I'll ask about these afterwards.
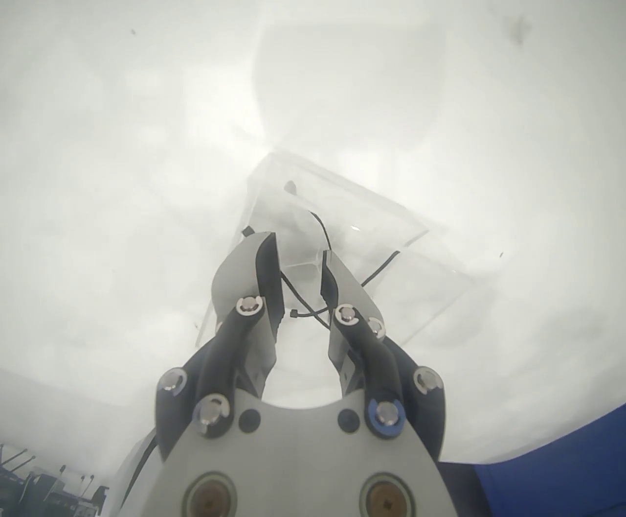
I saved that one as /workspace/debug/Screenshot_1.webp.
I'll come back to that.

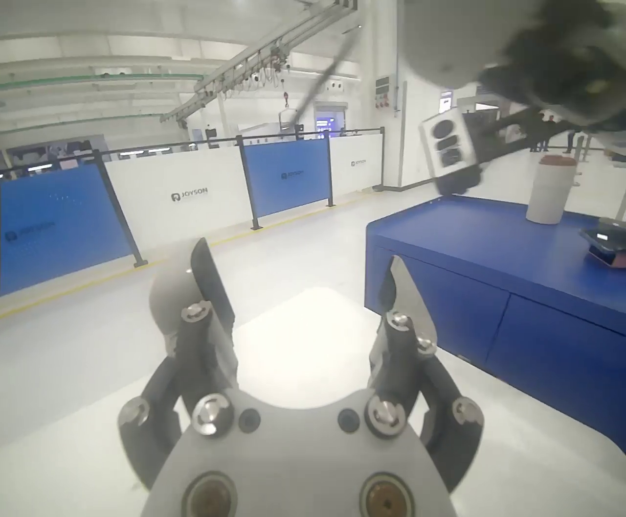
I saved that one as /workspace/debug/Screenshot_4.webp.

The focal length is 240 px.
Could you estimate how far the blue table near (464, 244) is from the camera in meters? 0.474
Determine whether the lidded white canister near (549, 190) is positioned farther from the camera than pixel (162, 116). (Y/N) N
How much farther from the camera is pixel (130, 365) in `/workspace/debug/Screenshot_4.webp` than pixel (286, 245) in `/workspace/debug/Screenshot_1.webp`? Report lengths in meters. 1.189
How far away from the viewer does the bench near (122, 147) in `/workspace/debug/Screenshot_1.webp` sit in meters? 0.105
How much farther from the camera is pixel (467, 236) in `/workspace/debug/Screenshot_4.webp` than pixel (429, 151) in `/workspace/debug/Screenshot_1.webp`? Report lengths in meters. 0.402
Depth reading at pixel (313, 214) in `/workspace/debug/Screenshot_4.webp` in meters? 3.692
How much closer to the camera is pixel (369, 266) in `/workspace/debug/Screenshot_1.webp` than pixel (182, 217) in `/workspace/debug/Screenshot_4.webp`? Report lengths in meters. 2.591
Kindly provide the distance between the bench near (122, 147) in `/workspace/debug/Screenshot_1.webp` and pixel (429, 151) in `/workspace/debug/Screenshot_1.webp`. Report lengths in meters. 0.142
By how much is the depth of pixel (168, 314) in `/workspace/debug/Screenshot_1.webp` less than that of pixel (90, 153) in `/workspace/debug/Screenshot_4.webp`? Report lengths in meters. 1.872
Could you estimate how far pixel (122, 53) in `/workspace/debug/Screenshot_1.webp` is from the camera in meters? 0.085
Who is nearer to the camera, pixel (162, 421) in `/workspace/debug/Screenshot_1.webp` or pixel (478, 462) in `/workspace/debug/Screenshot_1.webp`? pixel (162, 421) in `/workspace/debug/Screenshot_1.webp`
